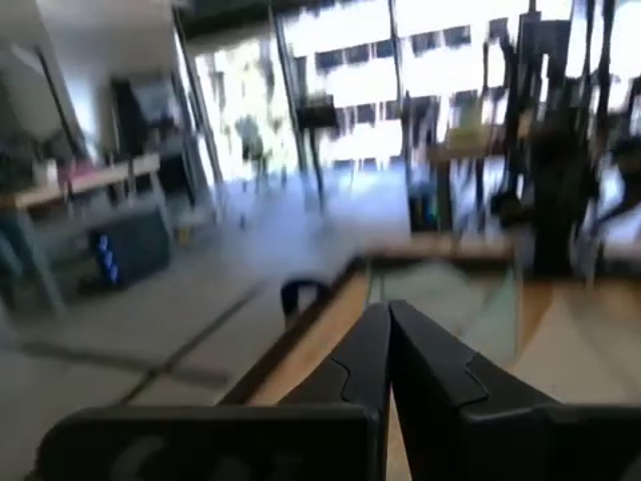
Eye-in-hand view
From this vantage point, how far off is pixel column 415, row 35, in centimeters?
398.2 cm
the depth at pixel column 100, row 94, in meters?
4.023 m
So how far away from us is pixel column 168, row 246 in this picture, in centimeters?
385.6 cm
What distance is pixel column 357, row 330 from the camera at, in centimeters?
8.6 cm
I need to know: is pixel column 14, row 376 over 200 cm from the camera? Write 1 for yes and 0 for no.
1
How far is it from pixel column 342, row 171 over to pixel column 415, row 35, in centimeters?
150.8 cm
